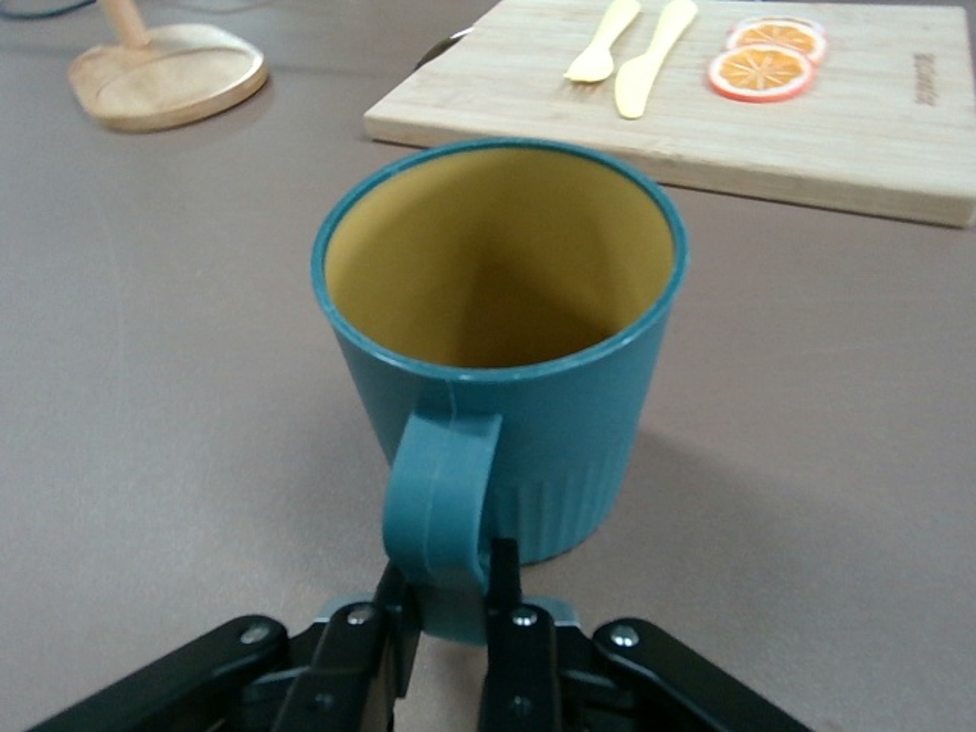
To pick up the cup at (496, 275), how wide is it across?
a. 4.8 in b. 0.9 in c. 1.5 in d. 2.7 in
d
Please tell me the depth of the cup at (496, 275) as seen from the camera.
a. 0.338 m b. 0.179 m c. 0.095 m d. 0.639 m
b
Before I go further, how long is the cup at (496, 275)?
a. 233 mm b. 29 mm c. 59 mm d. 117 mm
d
